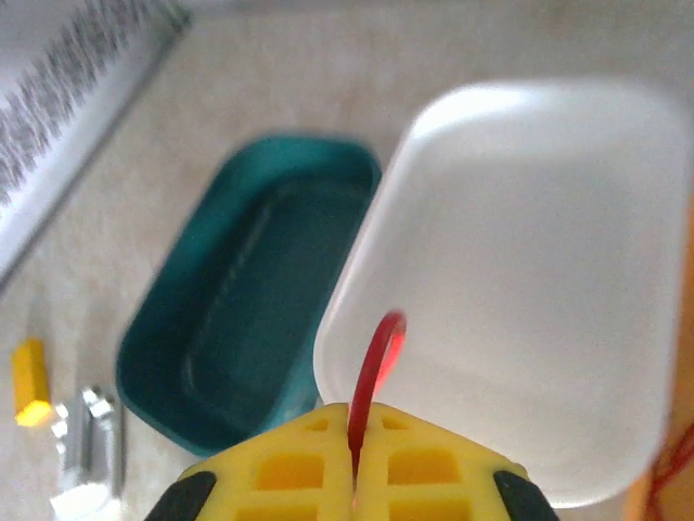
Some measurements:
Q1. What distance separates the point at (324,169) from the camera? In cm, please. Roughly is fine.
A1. 37 cm

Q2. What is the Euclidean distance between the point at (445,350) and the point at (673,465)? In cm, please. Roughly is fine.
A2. 13 cm

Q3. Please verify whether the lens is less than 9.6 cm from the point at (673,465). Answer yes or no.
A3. no

